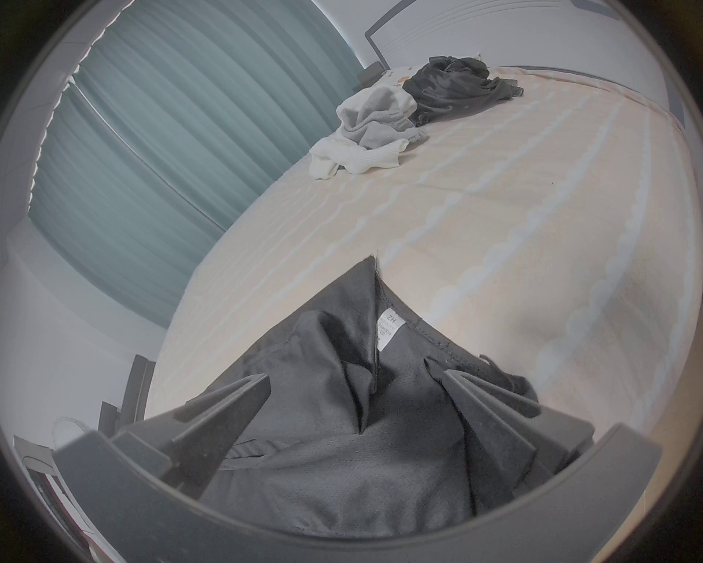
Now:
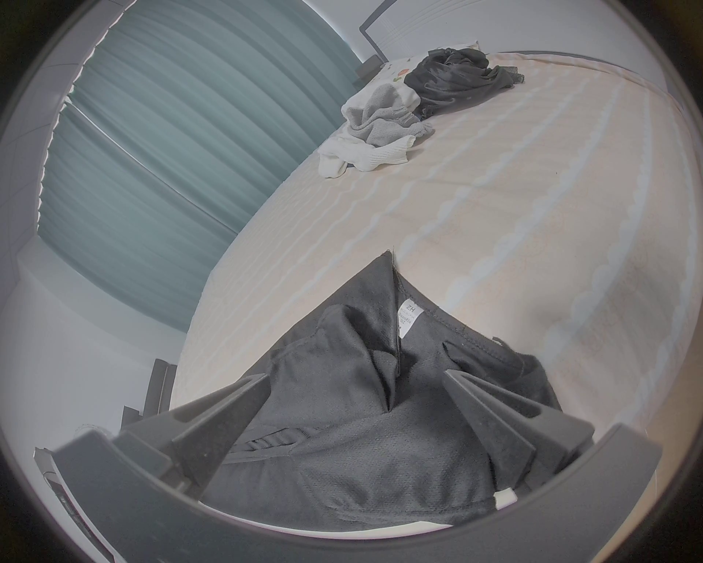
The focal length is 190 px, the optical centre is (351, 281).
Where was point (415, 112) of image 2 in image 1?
[411, 118]
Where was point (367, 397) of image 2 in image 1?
[340, 413]
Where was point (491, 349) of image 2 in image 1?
[477, 368]
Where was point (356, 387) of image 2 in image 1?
[327, 403]
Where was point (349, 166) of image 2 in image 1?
[340, 168]
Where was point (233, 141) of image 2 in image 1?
[229, 137]
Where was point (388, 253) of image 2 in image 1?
[371, 258]
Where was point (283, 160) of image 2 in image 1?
[278, 161]
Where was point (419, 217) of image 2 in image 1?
[406, 222]
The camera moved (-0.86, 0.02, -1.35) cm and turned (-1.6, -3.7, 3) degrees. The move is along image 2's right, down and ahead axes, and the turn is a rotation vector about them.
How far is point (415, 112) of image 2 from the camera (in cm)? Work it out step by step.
Same point in image 1: (411, 118)
Lens distortion: too large to triangulate
Estimated depth ≈ 32.7 cm
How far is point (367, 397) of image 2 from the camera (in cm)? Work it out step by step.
Same point in image 1: (340, 413)
Lens distortion: too large to triangulate
Estimated depth ≈ 14.3 cm
